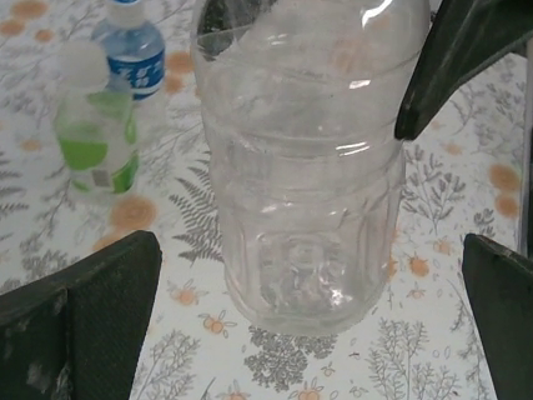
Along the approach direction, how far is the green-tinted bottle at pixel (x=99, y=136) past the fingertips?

185 mm forward.

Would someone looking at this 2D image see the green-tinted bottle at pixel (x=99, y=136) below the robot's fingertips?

No.

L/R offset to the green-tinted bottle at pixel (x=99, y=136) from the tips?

My estimate is 162 mm left.

